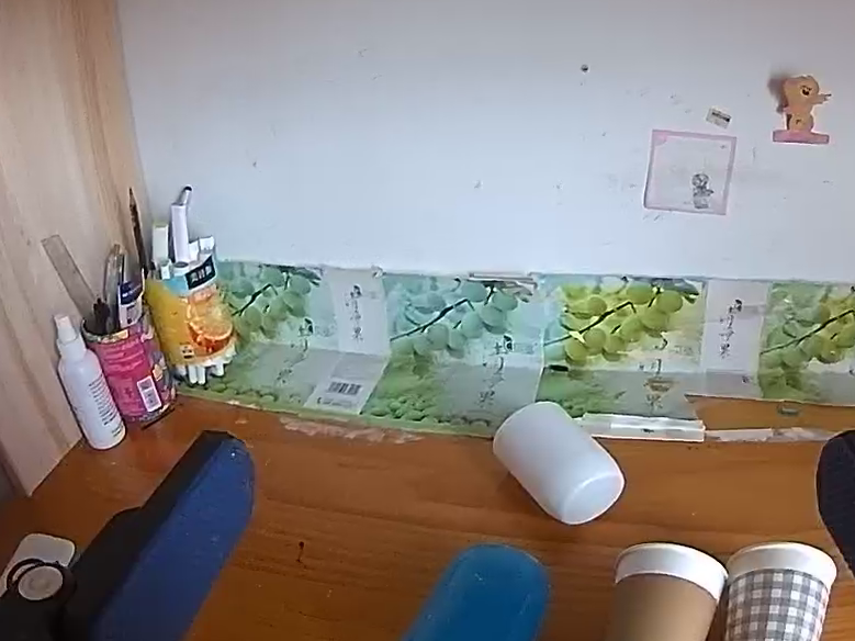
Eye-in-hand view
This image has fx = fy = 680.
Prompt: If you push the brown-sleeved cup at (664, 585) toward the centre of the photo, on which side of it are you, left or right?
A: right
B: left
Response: A

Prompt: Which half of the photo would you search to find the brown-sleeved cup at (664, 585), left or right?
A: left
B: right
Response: B

